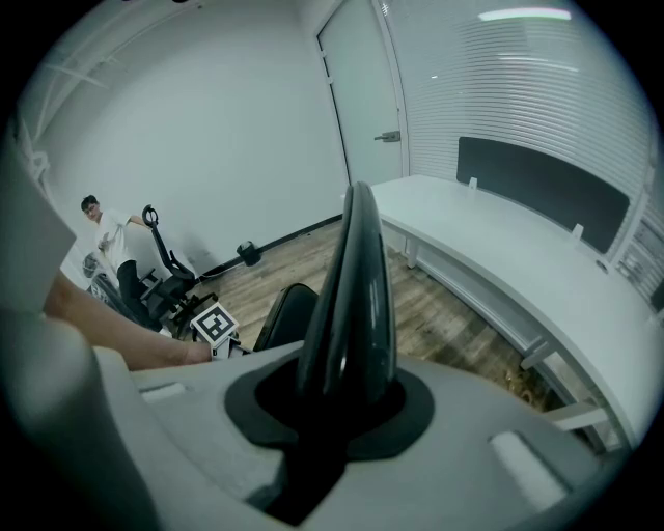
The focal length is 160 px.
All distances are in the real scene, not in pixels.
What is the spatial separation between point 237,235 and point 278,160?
3.413 feet

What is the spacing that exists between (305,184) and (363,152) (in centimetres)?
79.2

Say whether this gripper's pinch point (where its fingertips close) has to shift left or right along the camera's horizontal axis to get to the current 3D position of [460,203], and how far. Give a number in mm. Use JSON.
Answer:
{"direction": "right", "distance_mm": 508}

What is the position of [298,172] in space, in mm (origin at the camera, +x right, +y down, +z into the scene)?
(-396, -1075, 1661)

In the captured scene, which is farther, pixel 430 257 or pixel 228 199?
pixel 228 199

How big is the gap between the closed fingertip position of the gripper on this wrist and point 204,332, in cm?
24.8

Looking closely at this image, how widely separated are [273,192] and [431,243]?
1798 millimetres

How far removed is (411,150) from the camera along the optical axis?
2.748 ft

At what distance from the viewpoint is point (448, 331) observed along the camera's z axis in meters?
0.820

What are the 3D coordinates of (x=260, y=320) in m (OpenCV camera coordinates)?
(-0.596, 0.478, 1.203)

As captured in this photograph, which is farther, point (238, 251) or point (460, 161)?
point (238, 251)

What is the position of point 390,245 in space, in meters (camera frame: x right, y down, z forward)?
(0.611, -0.197, 1.564)

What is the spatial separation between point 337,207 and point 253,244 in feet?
4.053

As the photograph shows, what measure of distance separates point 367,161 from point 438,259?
107.5cm

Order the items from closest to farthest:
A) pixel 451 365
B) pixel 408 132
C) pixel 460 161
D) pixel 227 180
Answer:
pixel 460 161
pixel 451 365
pixel 408 132
pixel 227 180

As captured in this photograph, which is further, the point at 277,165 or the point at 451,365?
the point at 277,165

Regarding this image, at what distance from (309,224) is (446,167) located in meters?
1.692

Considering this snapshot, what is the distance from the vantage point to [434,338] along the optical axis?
32.23 inches

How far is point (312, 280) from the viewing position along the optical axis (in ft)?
4.735

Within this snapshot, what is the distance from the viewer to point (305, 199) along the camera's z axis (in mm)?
1874

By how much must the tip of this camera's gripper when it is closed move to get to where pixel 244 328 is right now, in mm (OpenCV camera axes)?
(-738, 493, 1065)

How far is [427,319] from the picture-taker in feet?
3.019

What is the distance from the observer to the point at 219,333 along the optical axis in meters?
0.229

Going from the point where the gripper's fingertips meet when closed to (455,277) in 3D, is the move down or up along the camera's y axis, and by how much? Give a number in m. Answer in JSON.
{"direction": "down", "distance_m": 0.044}

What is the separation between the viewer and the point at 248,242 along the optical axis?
6.042 feet

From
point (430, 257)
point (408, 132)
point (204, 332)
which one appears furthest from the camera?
point (430, 257)

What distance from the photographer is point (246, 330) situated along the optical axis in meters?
1.154
